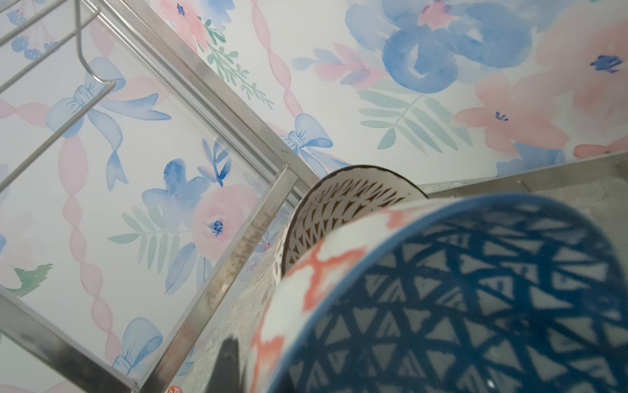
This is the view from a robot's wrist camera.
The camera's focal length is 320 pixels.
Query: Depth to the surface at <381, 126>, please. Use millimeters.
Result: 370 millimeters.
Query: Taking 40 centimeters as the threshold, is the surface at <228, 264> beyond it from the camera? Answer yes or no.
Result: No.
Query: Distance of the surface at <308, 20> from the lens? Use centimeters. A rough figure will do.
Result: 31 centimeters.
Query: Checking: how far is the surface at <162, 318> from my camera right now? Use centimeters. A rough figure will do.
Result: 50 centimeters.
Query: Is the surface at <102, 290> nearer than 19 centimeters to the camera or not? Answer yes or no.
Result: No.
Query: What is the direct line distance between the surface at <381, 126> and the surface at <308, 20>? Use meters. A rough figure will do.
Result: 0.13 meters.
